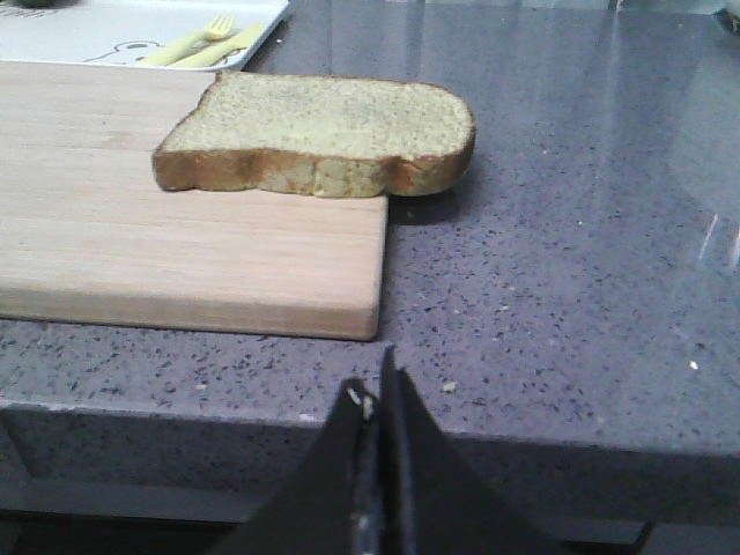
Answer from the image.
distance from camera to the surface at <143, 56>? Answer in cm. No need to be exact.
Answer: I'd estimate 47 cm.
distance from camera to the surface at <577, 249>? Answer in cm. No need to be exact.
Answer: I'd estimate 25 cm.
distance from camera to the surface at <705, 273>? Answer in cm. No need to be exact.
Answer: I'd estimate 24 cm.
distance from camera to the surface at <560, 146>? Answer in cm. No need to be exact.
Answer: I'd estimate 35 cm.
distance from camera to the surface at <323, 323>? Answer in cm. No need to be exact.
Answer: I'd estimate 20 cm.
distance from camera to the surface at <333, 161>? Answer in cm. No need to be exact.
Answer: I'd estimate 25 cm.
